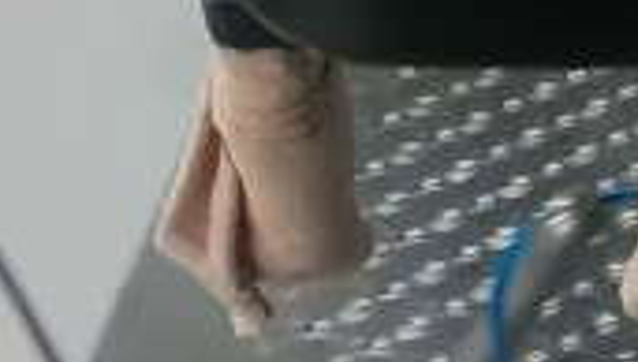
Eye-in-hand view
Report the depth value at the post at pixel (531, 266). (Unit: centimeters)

Approx. 23.3 centimeters.

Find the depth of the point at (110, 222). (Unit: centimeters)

Approx. 38.2 centimeters.

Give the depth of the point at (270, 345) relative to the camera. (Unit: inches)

Approx. 14.3 inches.

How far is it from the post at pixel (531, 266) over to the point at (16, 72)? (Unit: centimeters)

Approx. 23.3 centimeters.

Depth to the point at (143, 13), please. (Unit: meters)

Approx. 0.416 meters.

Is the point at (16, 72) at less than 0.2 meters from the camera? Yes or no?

No.

